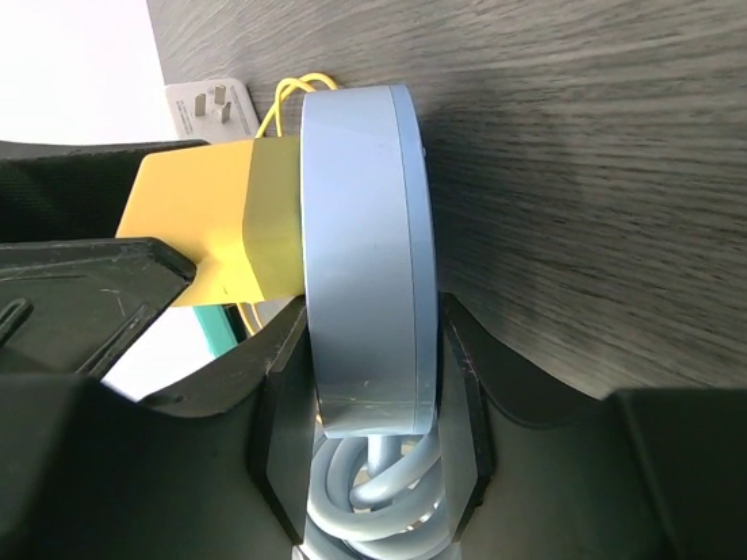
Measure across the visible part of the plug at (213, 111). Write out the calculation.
Real span ~ 5.0 cm
Opposite edges: (172, 117), (253, 106)
Span in pixels = sqrt((253 - 172)**2 + (117 - 106)**2) = 82 px
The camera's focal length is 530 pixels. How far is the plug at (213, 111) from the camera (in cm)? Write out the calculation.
Depth = focal length * real span / span in pixels = 530 * 5.0 / 82 = 32.3 cm
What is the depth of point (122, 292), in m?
0.116
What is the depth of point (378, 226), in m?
0.112
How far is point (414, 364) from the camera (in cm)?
11.5
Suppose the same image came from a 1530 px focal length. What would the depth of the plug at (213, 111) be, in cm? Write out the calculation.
Depth = focal length * real span / span in pixels = 1530 * 5.0 / 82 = 93.3 cm
